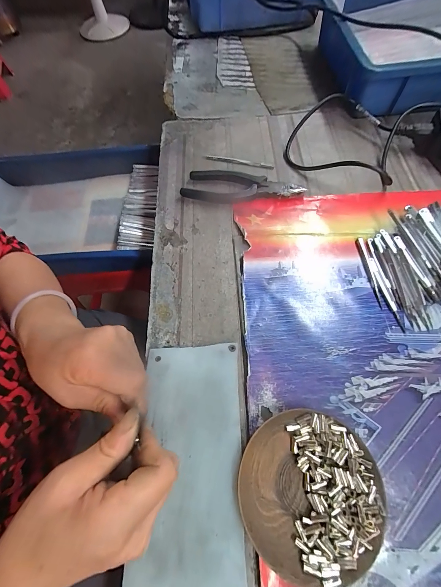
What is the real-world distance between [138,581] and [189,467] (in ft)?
0.272

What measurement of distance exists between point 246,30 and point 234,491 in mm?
780

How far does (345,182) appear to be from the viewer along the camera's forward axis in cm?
37.4

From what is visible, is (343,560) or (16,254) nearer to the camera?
(343,560)

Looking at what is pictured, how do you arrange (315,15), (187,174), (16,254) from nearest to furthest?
(16,254), (187,174), (315,15)

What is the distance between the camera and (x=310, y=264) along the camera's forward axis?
321mm

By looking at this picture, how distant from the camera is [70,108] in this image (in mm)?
1432

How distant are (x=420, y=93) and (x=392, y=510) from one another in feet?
1.754

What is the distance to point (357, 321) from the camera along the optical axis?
0.951ft

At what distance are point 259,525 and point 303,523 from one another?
0.036 m

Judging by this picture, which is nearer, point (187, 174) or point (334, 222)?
point (334, 222)

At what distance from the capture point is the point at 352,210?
35.5 cm

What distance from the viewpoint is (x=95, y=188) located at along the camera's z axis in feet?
1.956

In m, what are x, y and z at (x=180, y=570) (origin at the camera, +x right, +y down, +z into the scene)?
(-0.032, 0.216, 0.204)

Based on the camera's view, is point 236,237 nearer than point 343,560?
No

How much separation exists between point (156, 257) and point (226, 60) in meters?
0.444

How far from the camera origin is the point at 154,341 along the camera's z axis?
0.287 m

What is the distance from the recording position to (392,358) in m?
0.273

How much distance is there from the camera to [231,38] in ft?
1.715

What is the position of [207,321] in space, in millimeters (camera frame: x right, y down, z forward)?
(-15, 32, 296)

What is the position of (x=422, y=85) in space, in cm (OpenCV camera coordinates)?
(29.3, -30.2, 38.0)

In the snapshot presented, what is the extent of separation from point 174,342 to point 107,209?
420 millimetres

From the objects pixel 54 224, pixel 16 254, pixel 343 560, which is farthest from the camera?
pixel 54 224
